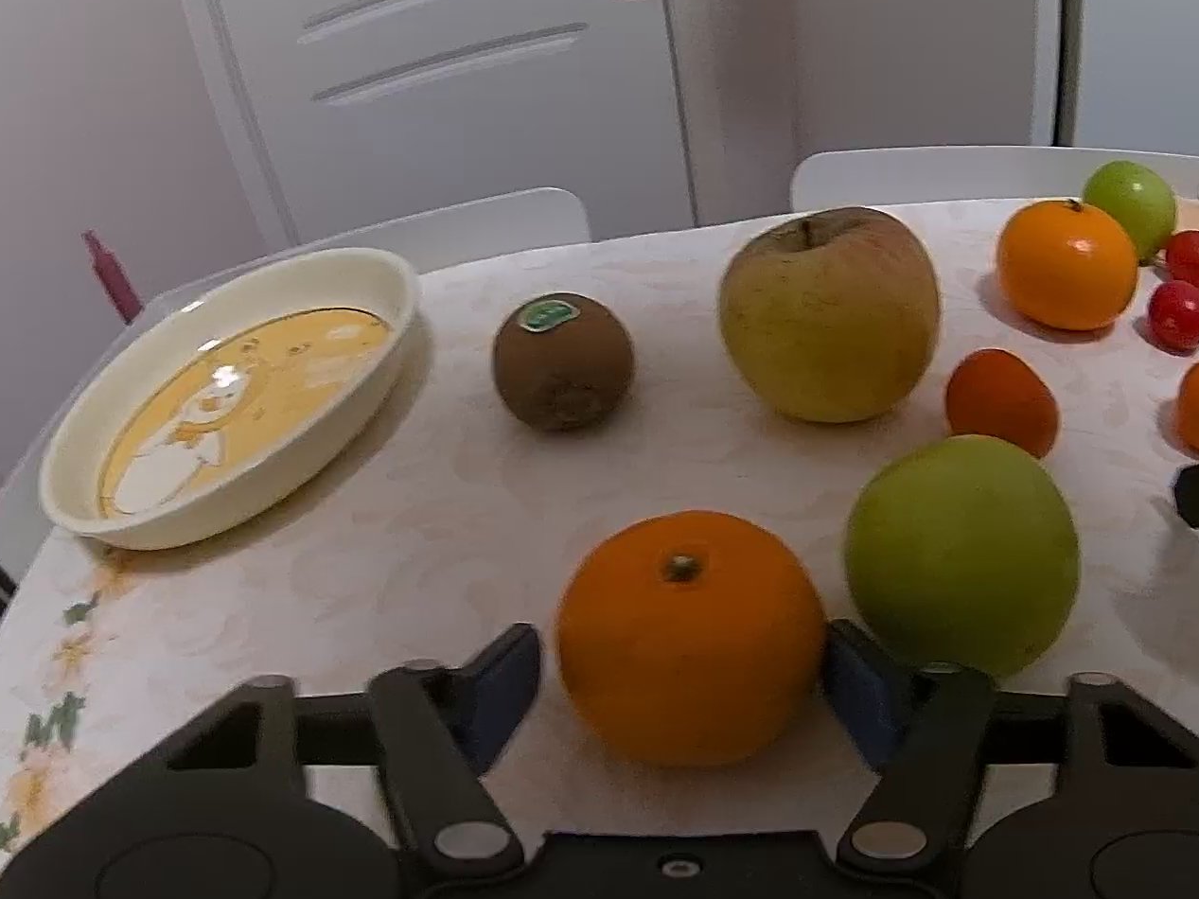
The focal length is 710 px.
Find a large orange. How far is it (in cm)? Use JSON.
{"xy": [689, 638], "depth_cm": 12.4}
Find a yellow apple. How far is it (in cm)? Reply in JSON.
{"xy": [829, 314], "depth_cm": 19.3}
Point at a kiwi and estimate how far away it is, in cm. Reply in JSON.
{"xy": [564, 361], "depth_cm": 22.4}
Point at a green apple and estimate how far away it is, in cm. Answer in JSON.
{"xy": [963, 553], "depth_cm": 13.3}
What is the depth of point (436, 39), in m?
0.96
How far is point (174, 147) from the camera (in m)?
0.85
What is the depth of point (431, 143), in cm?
109.0
